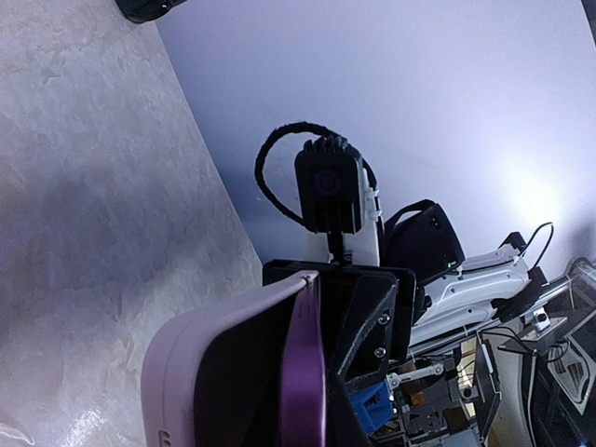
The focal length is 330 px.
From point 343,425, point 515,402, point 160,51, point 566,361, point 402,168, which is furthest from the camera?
point 515,402

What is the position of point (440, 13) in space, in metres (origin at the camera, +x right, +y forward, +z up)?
(0.266, 0.493, 0.396)

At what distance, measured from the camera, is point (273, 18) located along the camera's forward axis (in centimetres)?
51.8

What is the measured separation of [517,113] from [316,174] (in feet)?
1.988

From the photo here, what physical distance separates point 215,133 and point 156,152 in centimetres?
24.9

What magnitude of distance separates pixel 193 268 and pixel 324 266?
19.7 centimetres

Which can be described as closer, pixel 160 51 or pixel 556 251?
pixel 160 51

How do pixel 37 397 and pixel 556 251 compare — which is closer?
pixel 37 397

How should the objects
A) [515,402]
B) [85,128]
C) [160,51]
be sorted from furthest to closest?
[515,402]
[160,51]
[85,128]

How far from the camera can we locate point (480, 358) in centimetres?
66.7

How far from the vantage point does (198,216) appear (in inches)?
16.27

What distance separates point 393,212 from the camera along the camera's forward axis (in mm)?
642

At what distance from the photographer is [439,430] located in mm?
2956

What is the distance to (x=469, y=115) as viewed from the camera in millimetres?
558

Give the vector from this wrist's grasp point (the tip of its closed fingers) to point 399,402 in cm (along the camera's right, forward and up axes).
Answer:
(122.9, 338.5, -212.7)

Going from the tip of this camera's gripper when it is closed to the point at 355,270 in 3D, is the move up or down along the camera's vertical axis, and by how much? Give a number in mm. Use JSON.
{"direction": "up", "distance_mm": 22}

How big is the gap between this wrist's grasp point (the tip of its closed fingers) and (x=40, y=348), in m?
0.154

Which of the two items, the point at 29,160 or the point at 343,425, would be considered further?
the point at 29,160

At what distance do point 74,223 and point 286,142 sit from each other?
0.453 metres

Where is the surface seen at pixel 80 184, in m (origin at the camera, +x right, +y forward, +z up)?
(-0.170, 0.217, 0.030)

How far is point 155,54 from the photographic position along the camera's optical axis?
432mm

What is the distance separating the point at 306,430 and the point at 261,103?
58.1 centimetres

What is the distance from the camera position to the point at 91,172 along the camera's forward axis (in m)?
0.234

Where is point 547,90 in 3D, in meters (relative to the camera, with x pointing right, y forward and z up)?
(0.522, 0.515, 0.280)

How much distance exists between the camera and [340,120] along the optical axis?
57.8cm

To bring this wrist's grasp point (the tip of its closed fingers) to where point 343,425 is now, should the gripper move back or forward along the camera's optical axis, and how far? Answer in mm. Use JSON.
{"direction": "back", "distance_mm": 29}

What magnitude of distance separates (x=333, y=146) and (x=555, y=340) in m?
0.782
